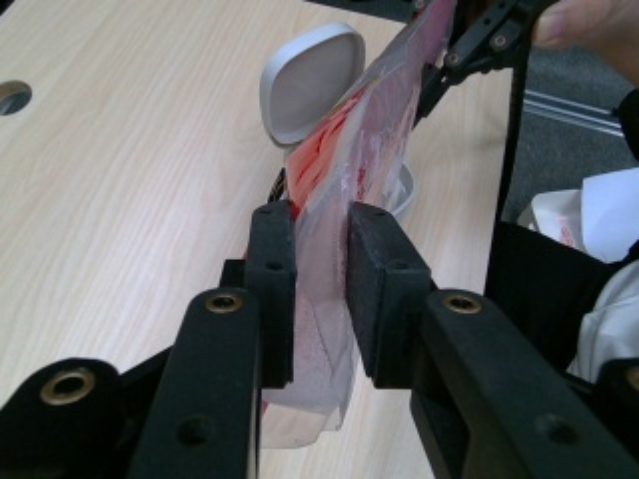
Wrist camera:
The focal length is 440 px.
**Question:** Need to know if the spot at (8, 276) is further from the camera than the spot at (540, 266). (yes/no)
**Answer:** no

**Question:** I'm checking: the spot at (428, 124) further than 30 cm from the camera? (yes/no)
**Answer:** yes

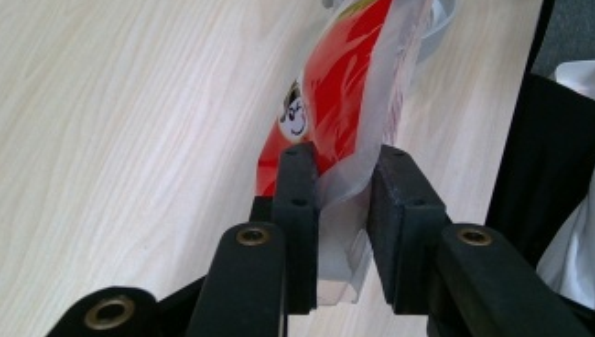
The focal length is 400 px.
**Question:** Need to know if the spot at (517, 176) is further from the camera than the spot at (332, 185). (yes/no)
**Answer:** yes

**Question:** I'm checking: the spot at (70, 207) further than 20 cm from the camera? (yes/no)
**Answer:** yes

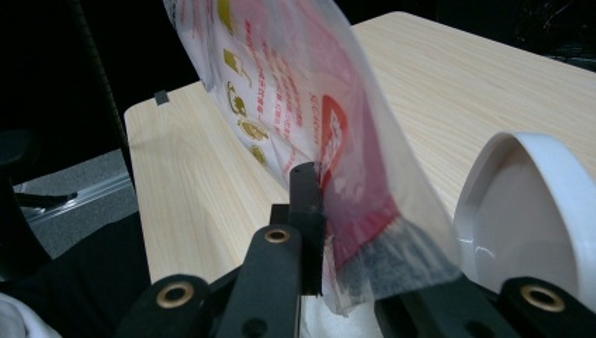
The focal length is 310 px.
**Question:** Need to know if the spot at (277, 197) is further from the camera than the spot at (477, 30). (yes/no)
**Answer:** no

**Question:** I'm checking: the spot at (522, 100) further than 70 cm from the camera? (yes/no)
**Answer:** no

